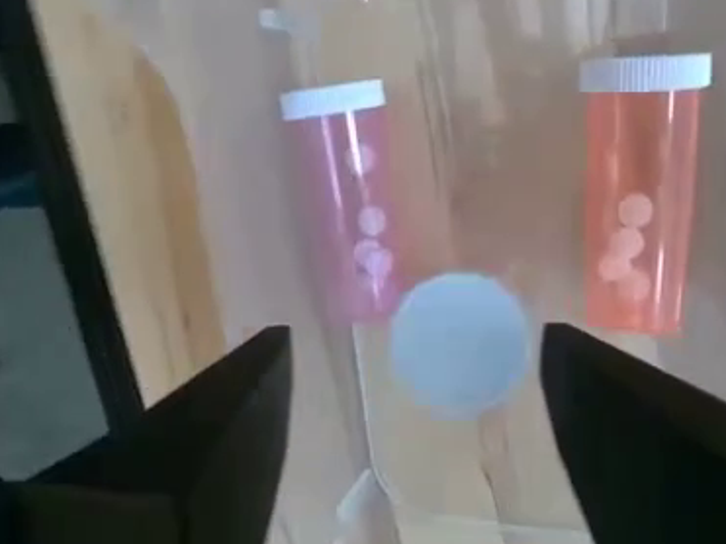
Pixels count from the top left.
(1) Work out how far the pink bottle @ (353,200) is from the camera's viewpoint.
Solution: The depth is 18.9 centimetres.
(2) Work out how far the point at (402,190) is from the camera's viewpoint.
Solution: The depth is 18.4 centimetres.
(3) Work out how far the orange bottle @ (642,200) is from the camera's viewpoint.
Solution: The depth is 15.9 centimetres.
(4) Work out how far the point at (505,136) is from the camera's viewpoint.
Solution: The depth is 16.8 centimetres.
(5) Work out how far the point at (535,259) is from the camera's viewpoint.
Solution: The depth is 17.5 centimetres.
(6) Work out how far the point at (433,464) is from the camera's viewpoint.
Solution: The depth is 20.6 centimetres.
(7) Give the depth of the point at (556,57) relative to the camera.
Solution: About 15.8 centimetres from the camera.
